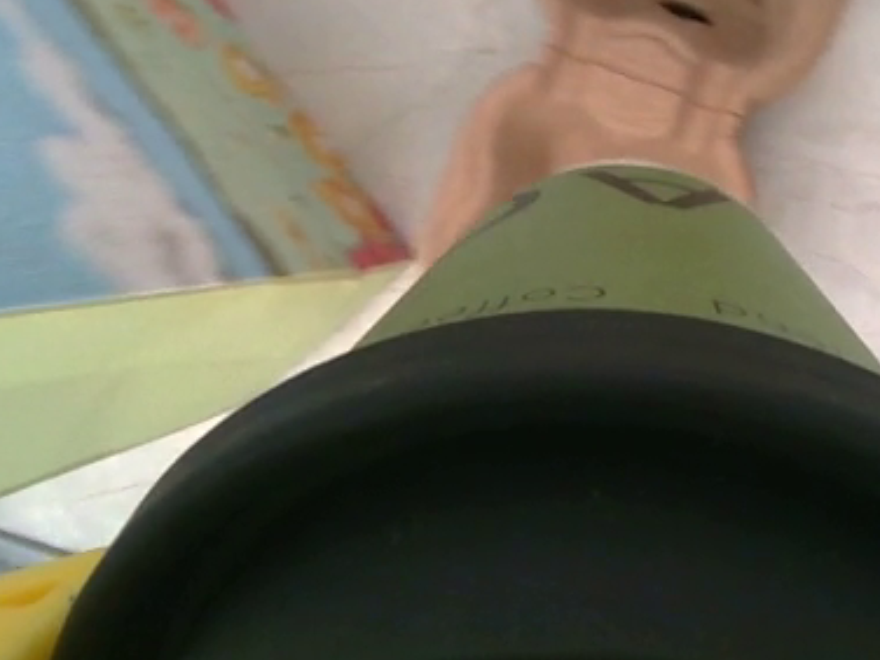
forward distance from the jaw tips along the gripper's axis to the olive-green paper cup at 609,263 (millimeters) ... 13
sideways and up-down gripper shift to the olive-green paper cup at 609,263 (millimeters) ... right by 2, up by 30
